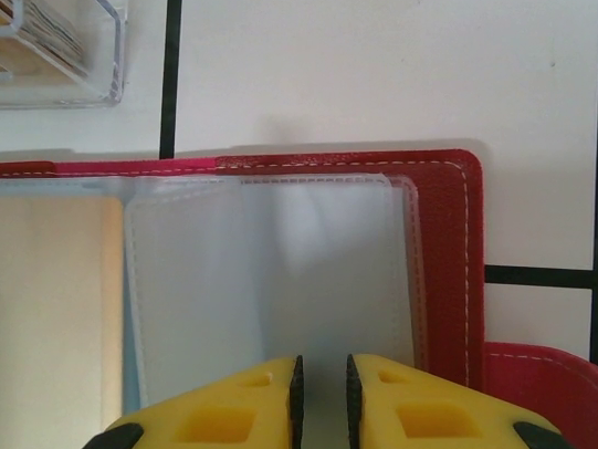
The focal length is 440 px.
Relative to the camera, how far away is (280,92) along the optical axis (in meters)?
0.103

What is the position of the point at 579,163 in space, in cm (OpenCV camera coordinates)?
(6.0, -1.3, 8.9)

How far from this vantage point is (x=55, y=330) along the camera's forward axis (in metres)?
0.098

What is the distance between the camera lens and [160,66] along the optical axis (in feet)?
0.358

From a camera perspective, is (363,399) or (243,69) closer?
(363,399)

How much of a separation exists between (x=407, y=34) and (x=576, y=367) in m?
0.080

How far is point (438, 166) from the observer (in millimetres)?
94

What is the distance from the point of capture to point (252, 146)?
104 millimetres

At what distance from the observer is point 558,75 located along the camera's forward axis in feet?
0.296

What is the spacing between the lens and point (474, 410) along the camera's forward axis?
6.5 centimetres

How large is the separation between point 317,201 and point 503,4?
6.0 cm

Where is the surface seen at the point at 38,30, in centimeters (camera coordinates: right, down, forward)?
(-5.4, -4.0, 9.1)

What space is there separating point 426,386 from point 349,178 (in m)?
0.042

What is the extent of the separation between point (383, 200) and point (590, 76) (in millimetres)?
52

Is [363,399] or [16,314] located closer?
[363,399]

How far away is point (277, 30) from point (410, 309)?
7.1 cm

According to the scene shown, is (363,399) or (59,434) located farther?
(59,434)

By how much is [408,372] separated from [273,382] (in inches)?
0.97

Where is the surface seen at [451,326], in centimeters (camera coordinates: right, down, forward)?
(3.2, 2.2, 9.1)

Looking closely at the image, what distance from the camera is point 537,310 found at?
0.091 metres

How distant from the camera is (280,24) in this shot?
10.3 cm
